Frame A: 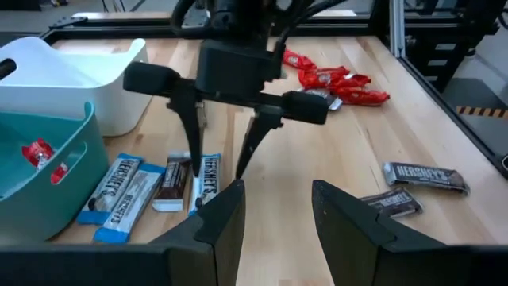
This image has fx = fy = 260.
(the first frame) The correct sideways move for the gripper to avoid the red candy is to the right.
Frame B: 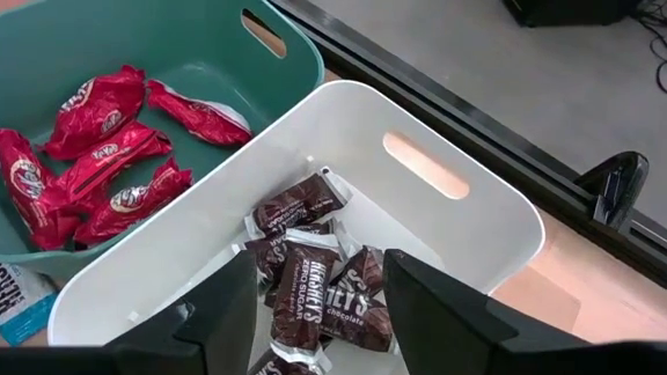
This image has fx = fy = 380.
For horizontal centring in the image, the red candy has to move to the right.
